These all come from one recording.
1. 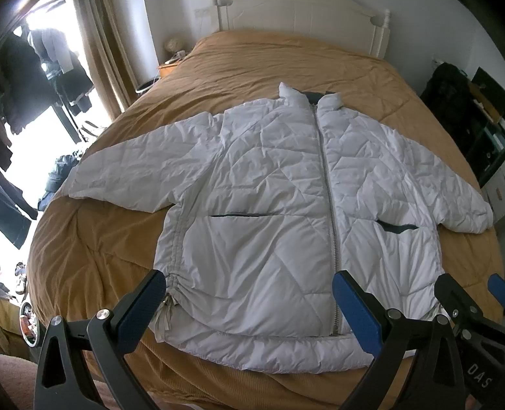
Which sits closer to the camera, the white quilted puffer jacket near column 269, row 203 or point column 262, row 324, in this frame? point column 262, row 324
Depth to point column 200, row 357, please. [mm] 222 mm
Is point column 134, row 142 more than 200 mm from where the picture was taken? yes
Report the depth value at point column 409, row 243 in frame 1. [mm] 305 mm
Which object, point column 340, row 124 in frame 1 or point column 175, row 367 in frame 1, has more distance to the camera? point column 340, row 124 in frame 1
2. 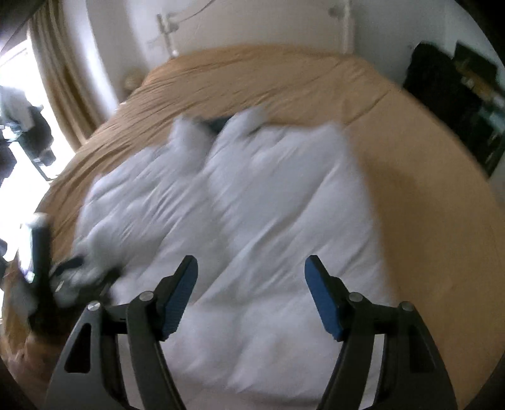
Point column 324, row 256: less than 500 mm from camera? yes
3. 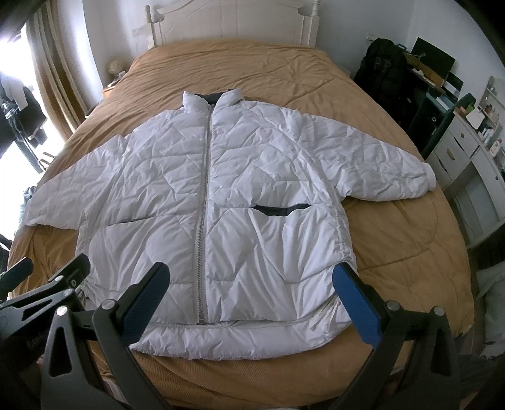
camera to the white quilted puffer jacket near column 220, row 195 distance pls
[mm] 391 mm
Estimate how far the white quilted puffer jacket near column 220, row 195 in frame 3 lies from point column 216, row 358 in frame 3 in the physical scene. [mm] 301 mm
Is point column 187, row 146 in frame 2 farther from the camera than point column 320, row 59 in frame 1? no
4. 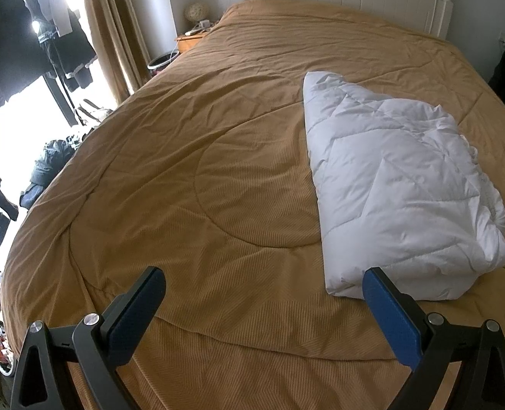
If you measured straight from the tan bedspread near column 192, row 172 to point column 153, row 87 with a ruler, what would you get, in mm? 335 mm
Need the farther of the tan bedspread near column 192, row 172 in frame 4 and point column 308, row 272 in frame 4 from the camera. the tan bedspread near column 192, row 172 in frame 4
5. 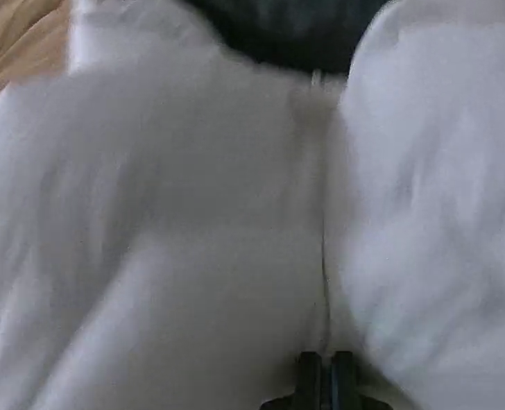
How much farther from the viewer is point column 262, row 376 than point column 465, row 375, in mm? 21 mm
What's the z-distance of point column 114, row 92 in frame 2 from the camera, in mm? 1031 mm
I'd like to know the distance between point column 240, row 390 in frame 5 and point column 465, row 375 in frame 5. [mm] 59 mm
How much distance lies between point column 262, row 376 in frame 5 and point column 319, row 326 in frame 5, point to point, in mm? 21 mm
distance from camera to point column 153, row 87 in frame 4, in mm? 516 mm
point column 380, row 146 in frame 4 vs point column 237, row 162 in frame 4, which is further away point column 237, row 162 in frame 4
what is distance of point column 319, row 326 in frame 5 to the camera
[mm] 115 mm
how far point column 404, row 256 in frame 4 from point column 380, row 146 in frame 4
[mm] 137 mm
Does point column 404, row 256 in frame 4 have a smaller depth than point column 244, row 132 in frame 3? yes
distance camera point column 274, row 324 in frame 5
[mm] 110 mm
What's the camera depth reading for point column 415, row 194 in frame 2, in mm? 224 mm
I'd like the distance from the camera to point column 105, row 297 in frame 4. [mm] 257 mm
